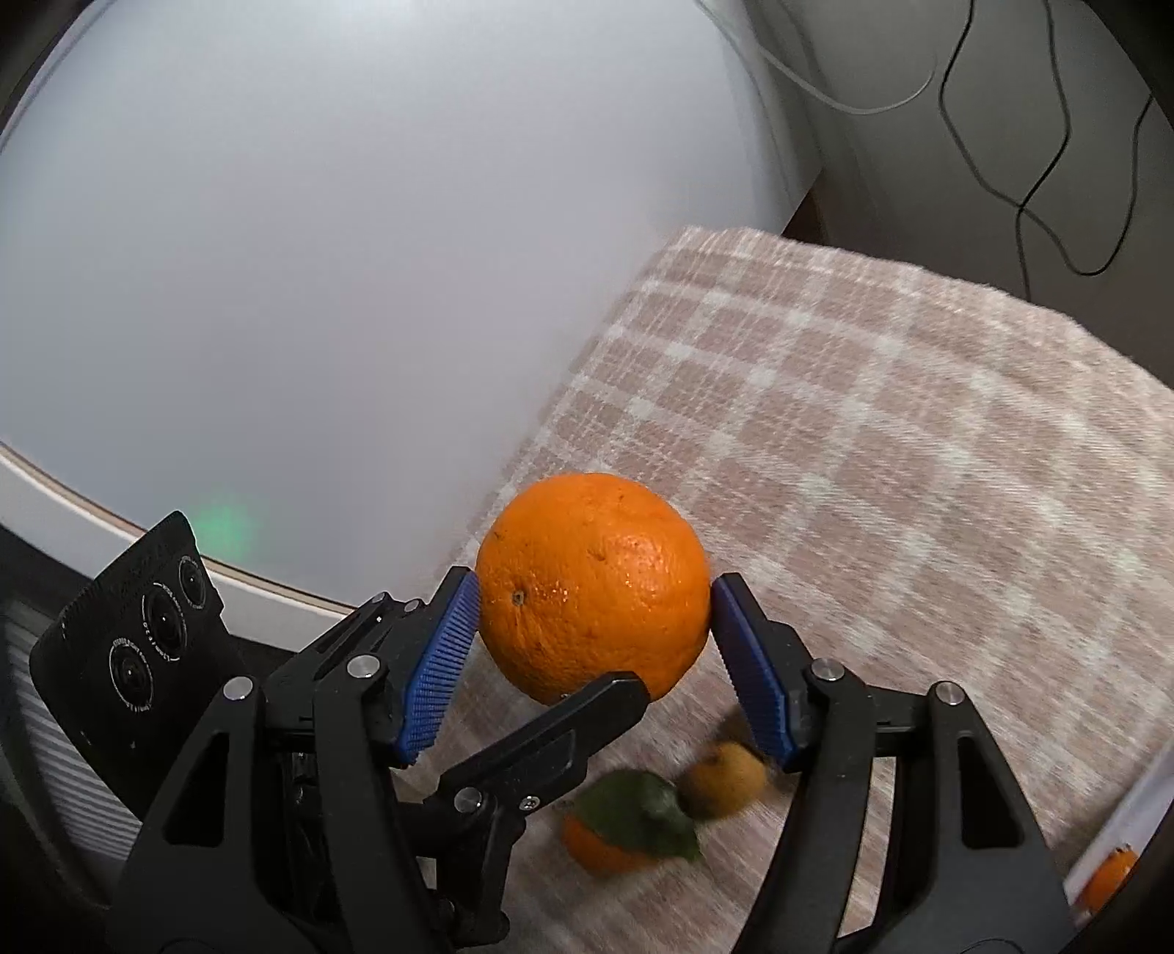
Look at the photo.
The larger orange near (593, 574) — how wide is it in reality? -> To fit around the larger orange near (593, 574), the fingers should spread 5.9 centimeters.
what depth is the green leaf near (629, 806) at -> The camera's distance to the green leaf near (629, 806) comes out to 12.0 centimeters.
